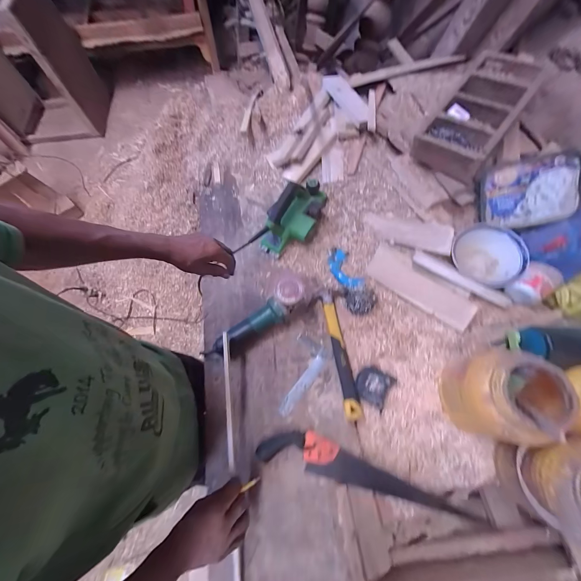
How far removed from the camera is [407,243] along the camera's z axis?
0.742 meters

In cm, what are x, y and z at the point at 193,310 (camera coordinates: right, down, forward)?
(-55.2, 11.3, 148.8)

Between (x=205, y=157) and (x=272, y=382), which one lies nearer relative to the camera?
(x=272, y=382)

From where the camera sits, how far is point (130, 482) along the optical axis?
13.17 inches

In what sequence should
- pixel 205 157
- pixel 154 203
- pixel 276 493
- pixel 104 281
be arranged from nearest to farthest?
1. pixel 276 493
2. pixel 205 157
3. pixel 154 203
4. pixel 104 281

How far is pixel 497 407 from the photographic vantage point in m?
0.453

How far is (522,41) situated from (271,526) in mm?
1539

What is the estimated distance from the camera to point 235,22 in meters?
1.908

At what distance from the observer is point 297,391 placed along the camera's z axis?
64.9 cm

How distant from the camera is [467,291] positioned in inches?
26.27

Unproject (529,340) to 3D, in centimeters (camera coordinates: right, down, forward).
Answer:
(51.8, 10.8, 56.6)

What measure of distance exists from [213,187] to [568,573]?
50.71 inches

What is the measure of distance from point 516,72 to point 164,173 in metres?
1.324

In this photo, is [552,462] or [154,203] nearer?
[552,462]

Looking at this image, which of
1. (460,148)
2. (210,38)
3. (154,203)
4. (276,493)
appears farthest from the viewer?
(210,38)

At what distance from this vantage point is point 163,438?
0.387 m

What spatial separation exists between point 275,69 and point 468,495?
1700 mm

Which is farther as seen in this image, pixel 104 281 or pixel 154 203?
pixel 104 281

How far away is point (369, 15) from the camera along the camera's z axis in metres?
1.449

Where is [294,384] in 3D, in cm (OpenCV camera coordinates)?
(1.0, 23.6, 65.5)

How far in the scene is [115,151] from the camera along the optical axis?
1972mm

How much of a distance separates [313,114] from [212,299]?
31.88 inches

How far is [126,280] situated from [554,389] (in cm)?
187.4
